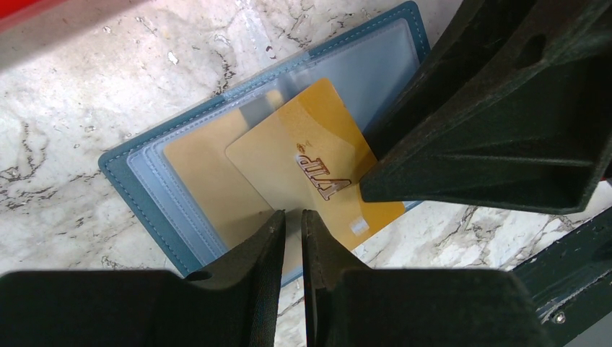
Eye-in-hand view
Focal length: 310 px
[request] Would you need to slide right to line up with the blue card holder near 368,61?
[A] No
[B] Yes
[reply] B
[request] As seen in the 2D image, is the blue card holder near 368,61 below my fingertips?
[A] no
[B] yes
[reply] A
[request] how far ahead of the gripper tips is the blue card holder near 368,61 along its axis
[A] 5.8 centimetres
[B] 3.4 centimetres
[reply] A
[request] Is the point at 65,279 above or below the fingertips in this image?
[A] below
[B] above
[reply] A
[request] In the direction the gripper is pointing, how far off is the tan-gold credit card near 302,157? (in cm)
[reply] 1.8 centimetres.
